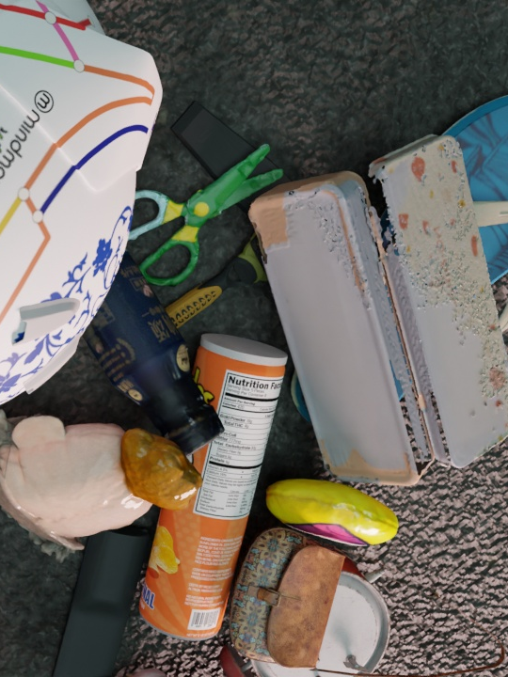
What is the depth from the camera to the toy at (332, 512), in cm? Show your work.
Opposite edges: (266, 491), (397, 531)
Actual size across the line of sight ≈ 9.9 cm
Apparent size = √((397 - 266)² + (531 - 491)²) = 137 px
Focal length ≈ 860 px
Distance = focal length × actual size / apparent size = 860 × 9.9 / 137 = 62.1 cm
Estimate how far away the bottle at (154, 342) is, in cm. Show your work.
Opposite edges: (108, 291), (205, 445)
Actual size across the line of sight ≈ 12.0 cm
Apparent size = √((205 - 108)² + (445 - 291)²) = 182 px
Distance = focal length × actual size / apparent size = 860 × 12.0 / 182 = 56.7 cm
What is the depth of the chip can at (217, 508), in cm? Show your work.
Opposite edges: (246, 338), (173, 636)
Actual size across the line of sight ≈ 22.0 cm
Apparent size = √((246 - 173)² + (636 - 338)²) = 307 px
Distance = focal length × actual size / apparent size = 860 × 22.0 / 307 = 61.6 cm
